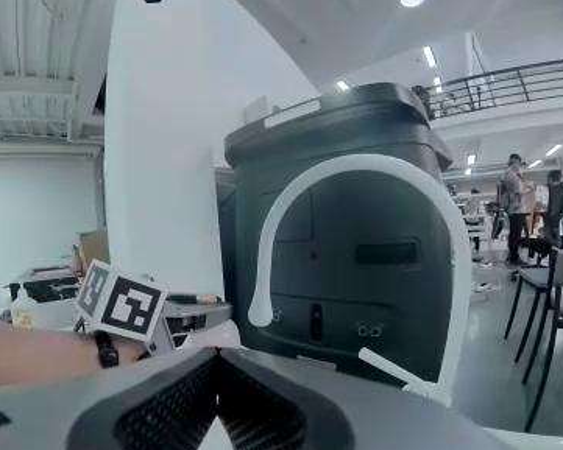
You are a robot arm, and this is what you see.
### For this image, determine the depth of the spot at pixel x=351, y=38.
Around 4194 mm

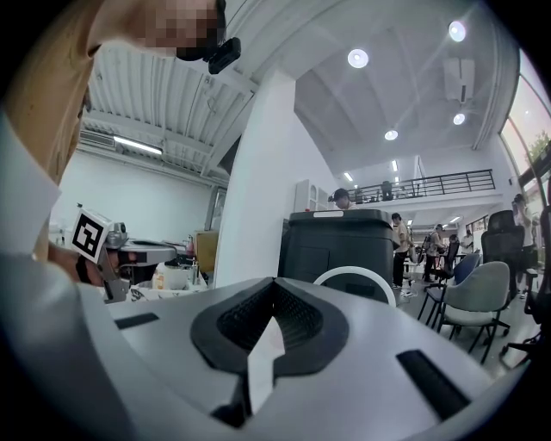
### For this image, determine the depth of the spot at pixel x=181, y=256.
Around 1262 mm

